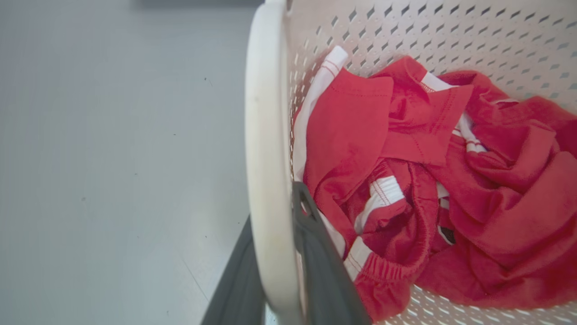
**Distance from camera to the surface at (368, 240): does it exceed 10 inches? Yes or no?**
no

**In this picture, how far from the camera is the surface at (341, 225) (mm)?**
191 millimetres

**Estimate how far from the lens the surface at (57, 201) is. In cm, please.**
22.1 centimetres

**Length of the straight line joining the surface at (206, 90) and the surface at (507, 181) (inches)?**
12.0 inches

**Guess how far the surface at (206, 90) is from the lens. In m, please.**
0.248 metres

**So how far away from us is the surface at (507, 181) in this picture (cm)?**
17.7 centimetres

